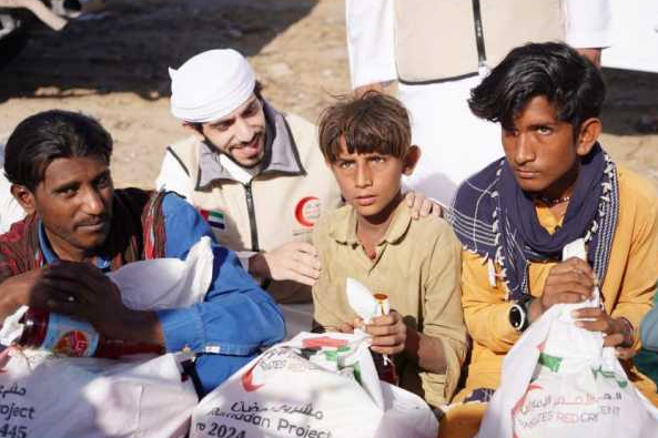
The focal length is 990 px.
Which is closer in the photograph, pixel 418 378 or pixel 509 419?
pixel 509 419

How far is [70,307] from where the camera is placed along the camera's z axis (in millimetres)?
2908

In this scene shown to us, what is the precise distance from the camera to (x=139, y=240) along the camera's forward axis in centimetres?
330

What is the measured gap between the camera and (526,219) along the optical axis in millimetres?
3132

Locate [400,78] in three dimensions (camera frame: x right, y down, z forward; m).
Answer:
(0.31, -0.62, 4.36)

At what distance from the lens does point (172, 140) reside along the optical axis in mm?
8238

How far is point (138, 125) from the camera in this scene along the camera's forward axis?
28.4ft

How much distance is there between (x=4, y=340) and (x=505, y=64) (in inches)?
67.5

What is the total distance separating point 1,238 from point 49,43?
8689 millimetres

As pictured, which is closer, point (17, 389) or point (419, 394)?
point (17, 389)

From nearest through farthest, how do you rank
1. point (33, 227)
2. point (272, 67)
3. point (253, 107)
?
point (33, 227) → point (253, 107) → point (272, 67)

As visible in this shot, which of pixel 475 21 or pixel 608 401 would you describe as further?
pixel 475 21

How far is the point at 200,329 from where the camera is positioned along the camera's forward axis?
10.2 ft

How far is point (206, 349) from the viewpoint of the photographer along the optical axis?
3.16 meters

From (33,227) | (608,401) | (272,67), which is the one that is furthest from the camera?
(272,67)

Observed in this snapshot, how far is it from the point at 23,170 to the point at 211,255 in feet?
2.11

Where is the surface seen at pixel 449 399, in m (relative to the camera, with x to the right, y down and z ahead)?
(0.40, 0.60, 3.29)

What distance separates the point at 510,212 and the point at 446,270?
307 millimetres

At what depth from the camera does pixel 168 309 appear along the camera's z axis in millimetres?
3135

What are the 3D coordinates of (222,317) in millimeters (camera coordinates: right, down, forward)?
(-338, 313, 3141)

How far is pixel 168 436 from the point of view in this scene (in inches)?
115

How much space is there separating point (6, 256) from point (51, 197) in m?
0.31

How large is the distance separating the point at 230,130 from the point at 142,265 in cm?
90
